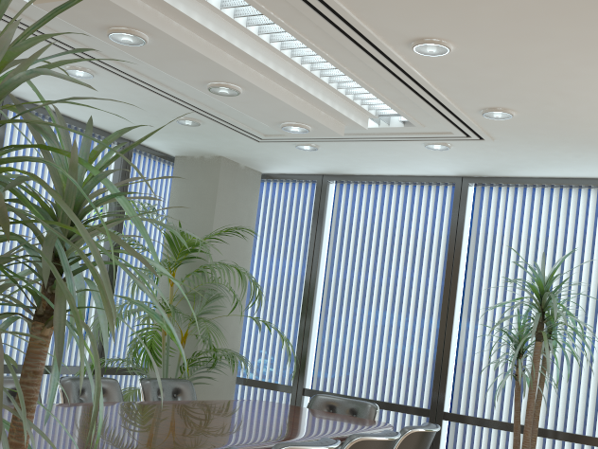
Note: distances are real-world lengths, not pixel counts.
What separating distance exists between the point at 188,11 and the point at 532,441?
15.1 feet

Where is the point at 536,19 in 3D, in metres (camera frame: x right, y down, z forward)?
(1.15, -0.99, 4.20)

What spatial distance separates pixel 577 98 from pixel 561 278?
2764 mm

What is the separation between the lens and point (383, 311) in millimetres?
8513

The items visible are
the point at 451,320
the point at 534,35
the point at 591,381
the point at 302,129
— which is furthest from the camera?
the point at 451,320

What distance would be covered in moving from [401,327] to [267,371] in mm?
1619

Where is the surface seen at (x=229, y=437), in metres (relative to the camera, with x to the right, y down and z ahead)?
(-0.39, 1.20, 4.64)

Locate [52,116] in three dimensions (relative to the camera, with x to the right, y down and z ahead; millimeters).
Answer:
(-451, -198, 1520)

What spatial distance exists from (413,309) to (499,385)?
143 cm

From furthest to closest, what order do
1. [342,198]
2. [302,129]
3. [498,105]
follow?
[342,198]
[302,129]
[498,105]

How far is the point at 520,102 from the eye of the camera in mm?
5591

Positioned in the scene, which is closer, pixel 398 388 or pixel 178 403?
pixel 178 403

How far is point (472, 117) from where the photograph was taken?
6.08 meters

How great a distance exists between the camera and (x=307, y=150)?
765 centimetres

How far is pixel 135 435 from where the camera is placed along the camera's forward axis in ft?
14.0

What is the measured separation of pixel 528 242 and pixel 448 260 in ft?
2.45

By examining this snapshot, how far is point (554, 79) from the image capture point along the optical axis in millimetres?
5052

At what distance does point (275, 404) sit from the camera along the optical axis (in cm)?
681

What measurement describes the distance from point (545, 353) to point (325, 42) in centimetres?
360

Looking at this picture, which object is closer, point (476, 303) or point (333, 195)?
point (476, 303)

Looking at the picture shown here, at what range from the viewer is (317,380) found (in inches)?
344

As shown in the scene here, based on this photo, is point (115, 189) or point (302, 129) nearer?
point (115, 189)

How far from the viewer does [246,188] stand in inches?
354
